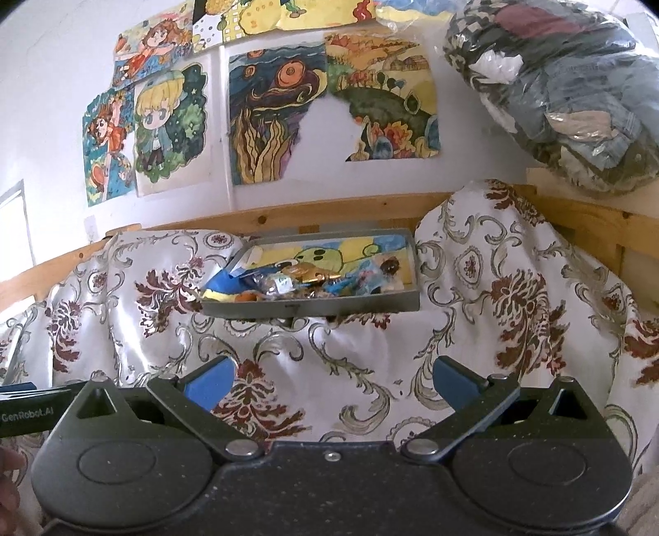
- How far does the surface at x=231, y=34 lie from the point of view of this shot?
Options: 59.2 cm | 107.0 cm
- 59.2 cm
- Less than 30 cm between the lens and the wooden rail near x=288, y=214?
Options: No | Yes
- No
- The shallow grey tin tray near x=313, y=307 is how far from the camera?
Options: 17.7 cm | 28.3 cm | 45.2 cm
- 45.2 cm
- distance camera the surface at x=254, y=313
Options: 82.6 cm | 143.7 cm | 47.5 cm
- 47.5 cm
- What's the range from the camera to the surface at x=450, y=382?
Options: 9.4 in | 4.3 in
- 4.3 in
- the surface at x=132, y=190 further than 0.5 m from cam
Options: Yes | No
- Yes
